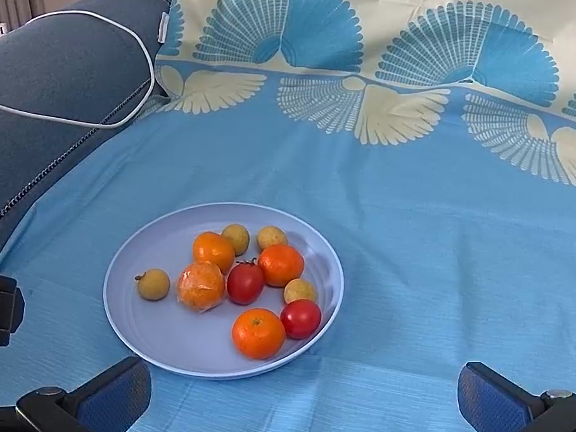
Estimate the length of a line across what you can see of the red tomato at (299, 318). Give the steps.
True size ≈ 2.9 cm
Edge pixels: (284, 326), (320, 310)
Size in pixels = √((320 − 284)² + (326 − 310)²) = 39 px
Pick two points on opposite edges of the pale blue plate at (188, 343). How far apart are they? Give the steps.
True size ≈ 19.3 cm
Edge pixels: (103, 291), (343, 291)
Size in pixels = 343 − 103 = 240 px
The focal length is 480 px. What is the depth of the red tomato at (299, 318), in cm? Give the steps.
Depth = focal length × true size / size in pixels = 480 × 2.9 / 39 = 35.7 cm
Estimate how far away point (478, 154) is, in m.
0.574
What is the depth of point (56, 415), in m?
0.077
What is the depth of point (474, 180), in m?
0.532
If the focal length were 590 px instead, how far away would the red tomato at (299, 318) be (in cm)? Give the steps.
Depth = focal length × true size / size in pixels = 590 × 2.9 / 39 = 43.9 cm
